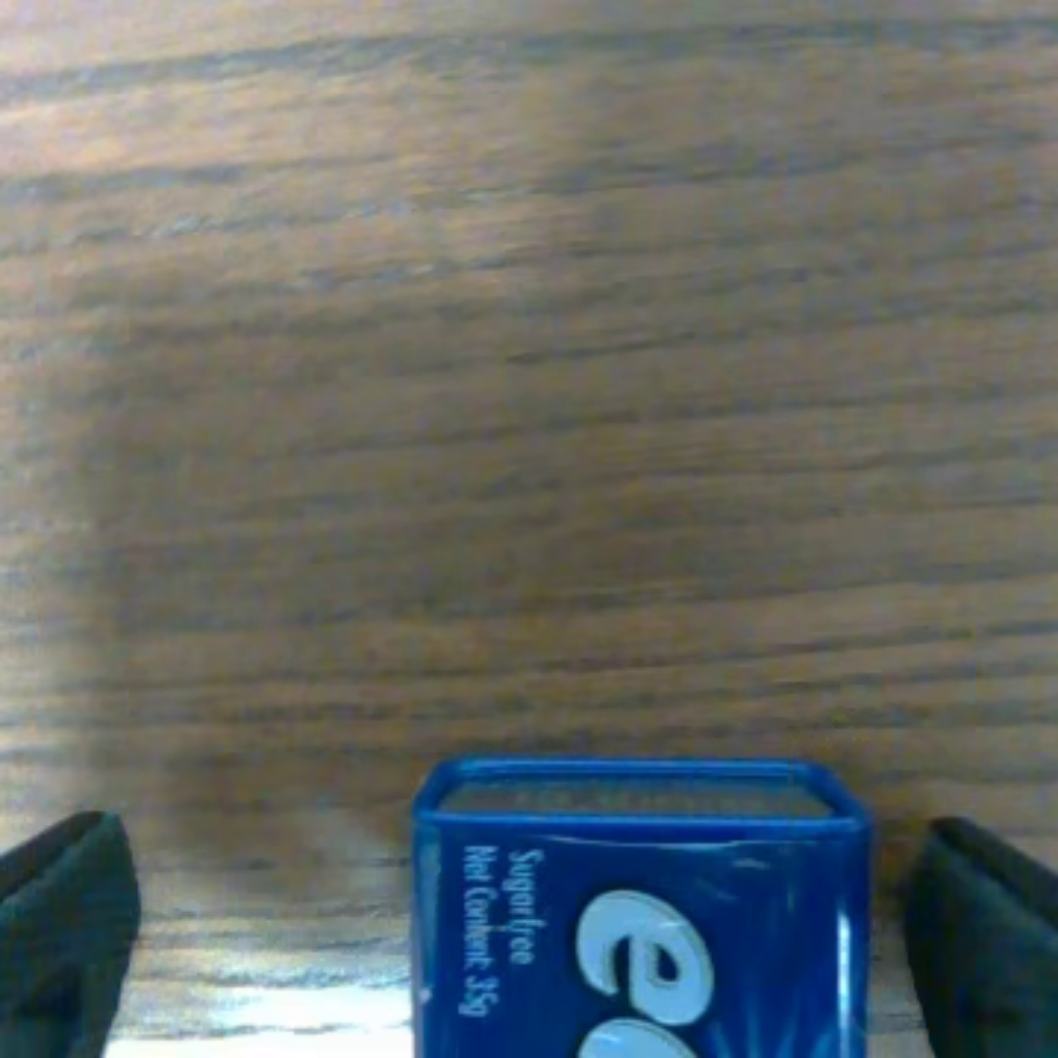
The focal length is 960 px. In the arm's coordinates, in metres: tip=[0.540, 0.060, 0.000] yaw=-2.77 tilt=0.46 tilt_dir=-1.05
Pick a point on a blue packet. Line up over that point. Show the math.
Blue packet: at (645, 886)
Going straight down, the gripper lands at: (504, 867)
Error right in the image ≈ 0.013 m
Error up in the image ≈ 0.005 m
Image right, in the arm's axes = (cos(yaw), sin(yaw)) = (cos(-2.77), sin(-2.77)) = (-0.932, -0.363)
Image up, in the arm's axes = (-sin(yaw), cos(yaw)) = (0.363, -0.932)
Move = error right × image right + error up × image up = 0.013 × (-0.932, -0.363) + 0.005 × (0.363, -0.932) = (-0.010, -0.009) m
New position = tip + move = (0.540, 0.060) + (-0.010, -0.009) = (0.530, 0.051) m
Length of the move = √((-0.010)² + (-0.009)²) = 0.013 m
Lined up before moving (within 0.02 m)? 0.013 < 0.02, so yes
